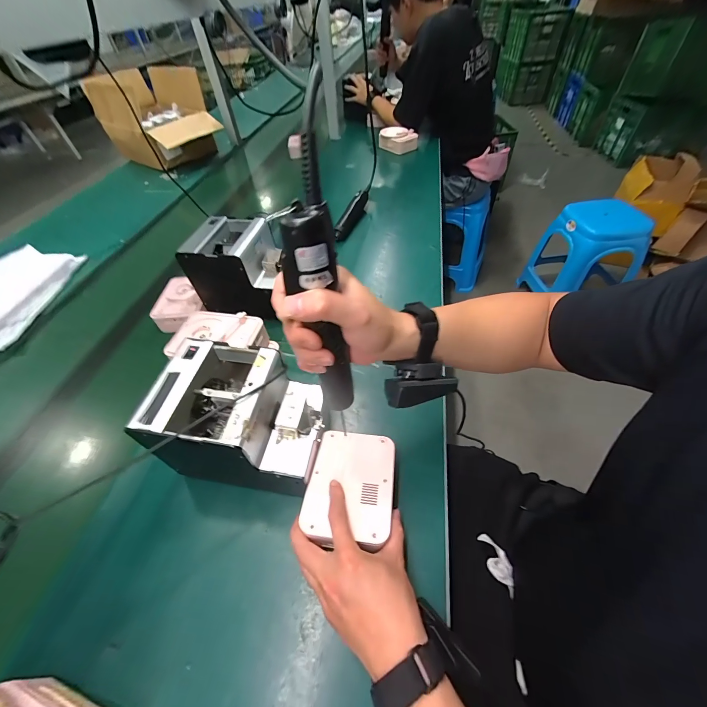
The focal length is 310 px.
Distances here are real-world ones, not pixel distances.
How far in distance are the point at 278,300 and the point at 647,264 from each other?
6.852ft

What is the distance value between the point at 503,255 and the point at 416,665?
2061 mm

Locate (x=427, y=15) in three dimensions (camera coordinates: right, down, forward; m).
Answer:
(0.248, -1.134, 1.038)

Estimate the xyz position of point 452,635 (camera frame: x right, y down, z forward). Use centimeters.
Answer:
(9.4, 26.7, 29.4)

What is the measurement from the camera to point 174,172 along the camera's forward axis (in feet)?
3.664

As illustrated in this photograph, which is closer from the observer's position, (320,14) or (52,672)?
(52,672)

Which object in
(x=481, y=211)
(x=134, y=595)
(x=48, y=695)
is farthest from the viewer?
(x=481, y=211)

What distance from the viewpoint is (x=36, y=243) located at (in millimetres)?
909

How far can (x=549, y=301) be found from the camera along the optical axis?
35.1 cm

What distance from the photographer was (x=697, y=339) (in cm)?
21.6

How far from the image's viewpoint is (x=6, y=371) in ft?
1.926

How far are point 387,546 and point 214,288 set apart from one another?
504 mm

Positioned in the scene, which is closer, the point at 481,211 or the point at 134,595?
the point at 134,595

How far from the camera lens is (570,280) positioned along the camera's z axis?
57.65 inches

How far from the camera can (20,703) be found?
0.251 metres

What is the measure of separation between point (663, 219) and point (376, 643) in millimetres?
2189

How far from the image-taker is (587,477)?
0.901 metres

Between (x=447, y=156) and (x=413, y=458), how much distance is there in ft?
4.138

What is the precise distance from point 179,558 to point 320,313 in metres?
0.359

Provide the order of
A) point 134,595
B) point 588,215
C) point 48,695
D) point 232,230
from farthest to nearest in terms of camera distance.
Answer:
point 588,215
point 232,230
point 134,595
point 48,695

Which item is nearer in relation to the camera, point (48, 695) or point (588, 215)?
point (48, 695)

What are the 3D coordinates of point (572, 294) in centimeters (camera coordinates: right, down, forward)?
(23.9, -6.5, 33.8)

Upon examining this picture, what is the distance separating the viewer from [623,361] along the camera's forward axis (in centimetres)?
27.5
